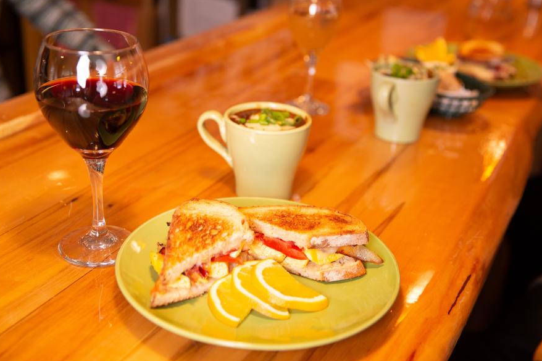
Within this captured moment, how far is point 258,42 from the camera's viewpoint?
1822mm

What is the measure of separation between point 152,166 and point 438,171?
1.73 feet

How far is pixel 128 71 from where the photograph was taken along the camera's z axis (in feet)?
2.66

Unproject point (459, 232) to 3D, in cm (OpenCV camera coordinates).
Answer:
(30, 8, 101)

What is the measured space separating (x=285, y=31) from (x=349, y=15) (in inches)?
15.3

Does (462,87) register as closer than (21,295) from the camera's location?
No

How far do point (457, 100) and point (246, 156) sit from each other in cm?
61

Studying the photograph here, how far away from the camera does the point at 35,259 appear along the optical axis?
0.85 metres

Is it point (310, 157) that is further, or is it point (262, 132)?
point (310, 157)

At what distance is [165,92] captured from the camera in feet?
4.69

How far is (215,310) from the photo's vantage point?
28.4 inches

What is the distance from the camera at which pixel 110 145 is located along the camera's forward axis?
853 millimetres

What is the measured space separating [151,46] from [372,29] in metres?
2.81

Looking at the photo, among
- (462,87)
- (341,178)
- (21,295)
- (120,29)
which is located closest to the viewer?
(21,295)

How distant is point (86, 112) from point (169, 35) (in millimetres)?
3825

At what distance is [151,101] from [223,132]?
38 centimetres

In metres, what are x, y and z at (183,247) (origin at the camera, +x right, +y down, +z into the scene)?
(-0.10, 0.08, 0.76)

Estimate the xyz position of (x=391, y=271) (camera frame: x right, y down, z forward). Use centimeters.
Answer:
(15, 12, 82)

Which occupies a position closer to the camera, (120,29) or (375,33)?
(375,33)

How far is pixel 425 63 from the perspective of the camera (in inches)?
58.1

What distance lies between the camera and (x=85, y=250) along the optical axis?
2.84 feet

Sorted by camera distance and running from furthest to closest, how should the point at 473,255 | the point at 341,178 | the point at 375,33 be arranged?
the point at 375,33
the point at 341,178
the point at 473,255

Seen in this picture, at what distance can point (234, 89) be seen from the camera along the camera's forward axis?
4.88 ft
